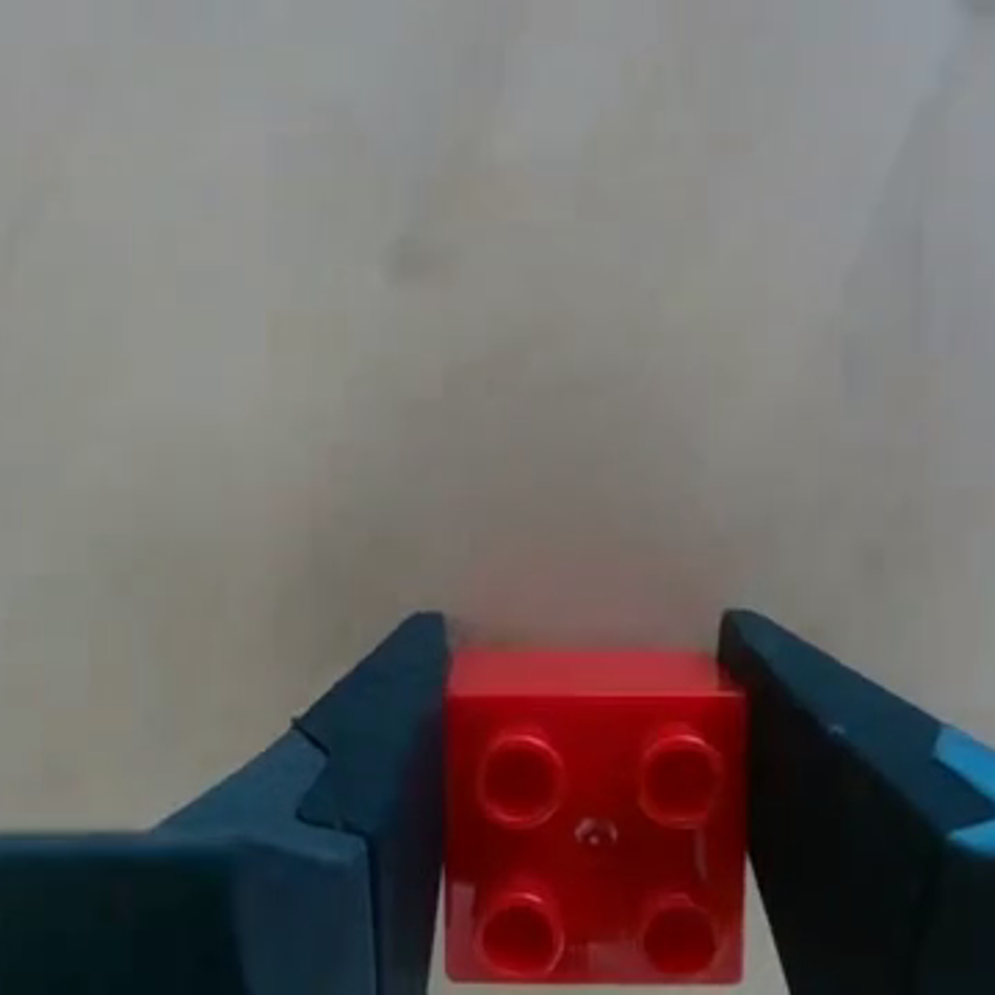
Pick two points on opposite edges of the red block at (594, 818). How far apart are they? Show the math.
Real size ≈ 2.9 cm
Opposite edges: (449, 818), (744, 818)
Size in pixels = 744 - 449 = 295 px
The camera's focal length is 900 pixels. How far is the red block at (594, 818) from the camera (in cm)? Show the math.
Depth = focal length × real size / size in pixels = 900 × 2.9 / 295 = 8.8 cm
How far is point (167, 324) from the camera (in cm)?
11.2
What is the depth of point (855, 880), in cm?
6.6
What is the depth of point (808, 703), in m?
0.08
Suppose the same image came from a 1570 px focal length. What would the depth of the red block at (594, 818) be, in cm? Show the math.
Depth = focal length × real size / size in pixels = 1570 × 2.9 / 295 = 15.4 cm
